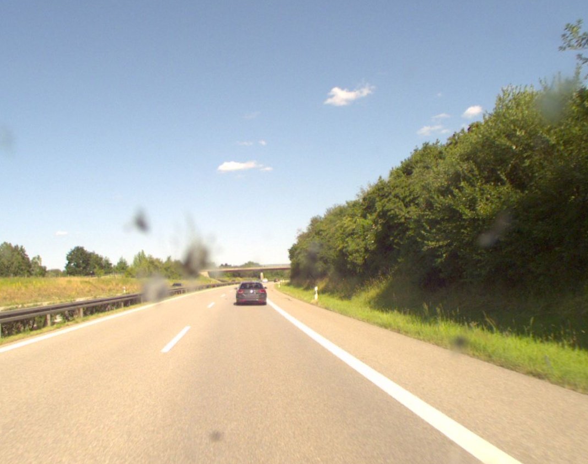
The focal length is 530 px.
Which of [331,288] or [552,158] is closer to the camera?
[552,158]

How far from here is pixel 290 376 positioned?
8166 mm

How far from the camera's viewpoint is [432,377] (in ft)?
27.1

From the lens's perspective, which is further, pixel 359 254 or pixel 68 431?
pixel 359 254

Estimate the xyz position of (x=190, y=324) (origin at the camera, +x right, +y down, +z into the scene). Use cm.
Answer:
(-351, 307, 1726)

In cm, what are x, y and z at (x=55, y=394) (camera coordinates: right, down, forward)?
(-318, 213, 659)

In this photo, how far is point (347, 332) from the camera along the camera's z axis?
15.2 metres

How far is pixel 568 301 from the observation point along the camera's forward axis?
15798mm

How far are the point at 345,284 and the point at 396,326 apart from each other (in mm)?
27000

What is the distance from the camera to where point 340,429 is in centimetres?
526

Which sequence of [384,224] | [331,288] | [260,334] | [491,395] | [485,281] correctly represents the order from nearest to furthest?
[491,395], [260,334], [485,281], [384,224], [331,288]

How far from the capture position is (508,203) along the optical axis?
17568 millimetres

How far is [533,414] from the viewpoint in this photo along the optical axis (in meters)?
6.15

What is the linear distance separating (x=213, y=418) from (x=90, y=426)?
1.33 metres

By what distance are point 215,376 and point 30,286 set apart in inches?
2322

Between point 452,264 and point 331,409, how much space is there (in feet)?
56.7

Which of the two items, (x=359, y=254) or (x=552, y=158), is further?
(x=359, y=254)

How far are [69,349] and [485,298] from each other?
15.2m

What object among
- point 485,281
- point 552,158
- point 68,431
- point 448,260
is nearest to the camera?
point 68,431

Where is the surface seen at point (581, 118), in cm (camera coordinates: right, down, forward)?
(567, -219, 1197)

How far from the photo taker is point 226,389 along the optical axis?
7.20 metres

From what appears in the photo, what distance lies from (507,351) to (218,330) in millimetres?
8174

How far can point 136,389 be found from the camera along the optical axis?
7093 mm
